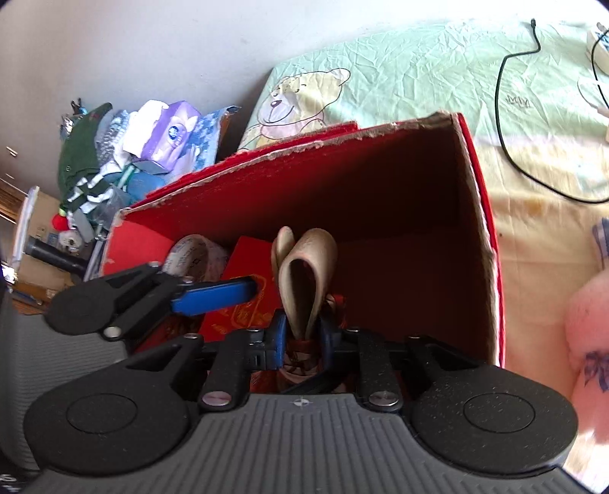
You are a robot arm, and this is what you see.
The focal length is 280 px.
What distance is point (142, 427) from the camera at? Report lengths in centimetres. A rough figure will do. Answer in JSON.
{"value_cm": 4}
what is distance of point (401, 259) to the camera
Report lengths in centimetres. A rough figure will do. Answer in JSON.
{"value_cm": 22}
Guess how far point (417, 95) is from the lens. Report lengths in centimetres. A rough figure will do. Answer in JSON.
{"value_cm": 28}
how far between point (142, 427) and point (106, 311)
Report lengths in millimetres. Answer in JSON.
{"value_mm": 96}
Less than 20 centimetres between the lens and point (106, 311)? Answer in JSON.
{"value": true}
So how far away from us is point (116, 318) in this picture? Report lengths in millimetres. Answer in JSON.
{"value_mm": 113}
